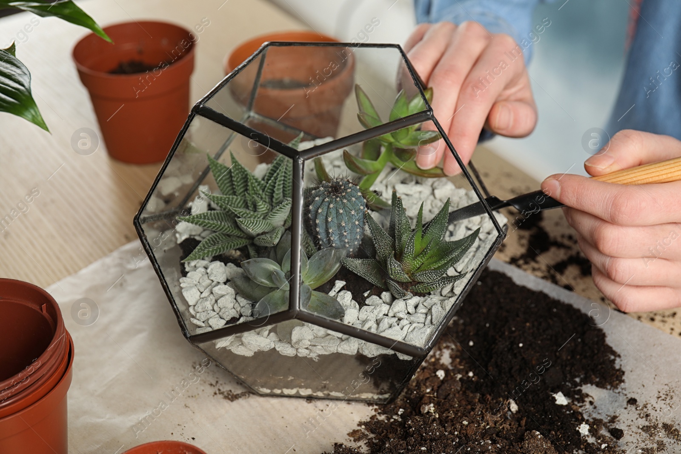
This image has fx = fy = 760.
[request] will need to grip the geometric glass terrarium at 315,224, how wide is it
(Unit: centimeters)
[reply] Close to 18.9 centimeters.
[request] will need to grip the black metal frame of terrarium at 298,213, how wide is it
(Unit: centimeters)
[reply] Close to 16.2 centimeters.
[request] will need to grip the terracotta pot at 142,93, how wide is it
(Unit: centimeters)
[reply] Close to 7.6 centimeters.
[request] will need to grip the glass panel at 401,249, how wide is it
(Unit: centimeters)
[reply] Close to 10.6 centimeters.
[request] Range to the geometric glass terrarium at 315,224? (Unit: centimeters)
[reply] That's 37.2 centimeters.
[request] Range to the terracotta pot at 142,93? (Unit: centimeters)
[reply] Its depth is about 54.7 centimeters.
